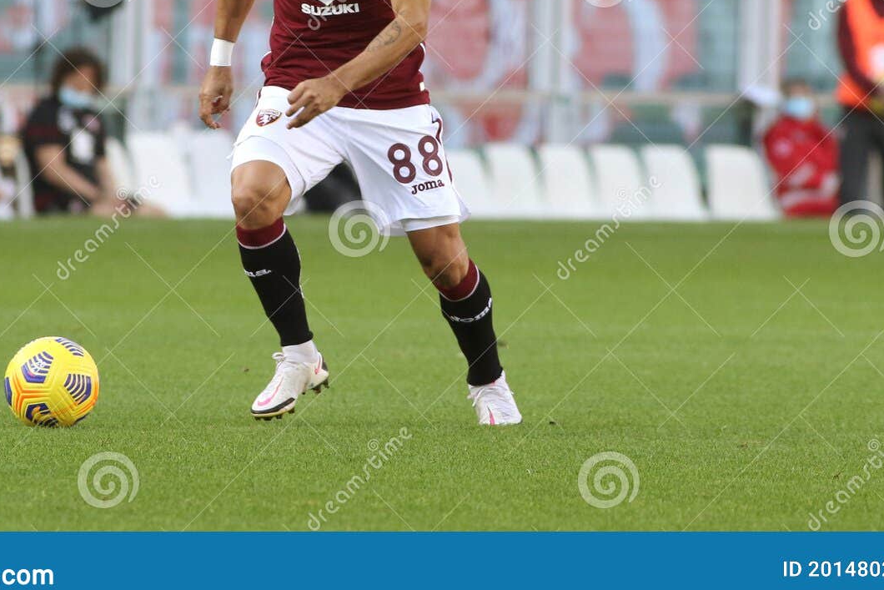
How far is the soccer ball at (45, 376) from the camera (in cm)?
673.8
